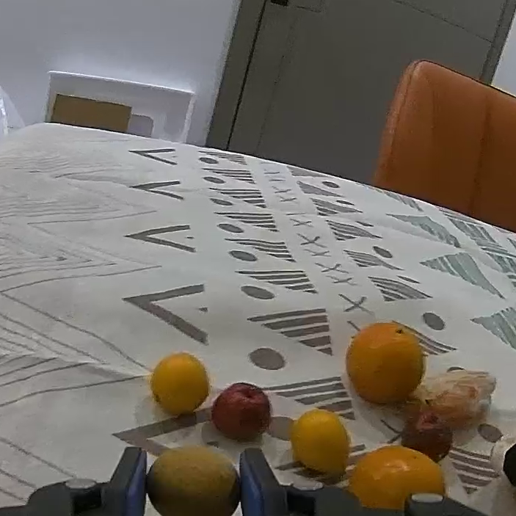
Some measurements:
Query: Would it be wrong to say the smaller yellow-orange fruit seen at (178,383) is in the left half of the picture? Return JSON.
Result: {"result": "no"}
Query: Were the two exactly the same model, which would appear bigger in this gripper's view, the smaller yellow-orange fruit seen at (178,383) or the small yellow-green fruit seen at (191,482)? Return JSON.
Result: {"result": "the small yellow-green fruit"}
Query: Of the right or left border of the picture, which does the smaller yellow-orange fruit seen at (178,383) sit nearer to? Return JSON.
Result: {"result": "left"}
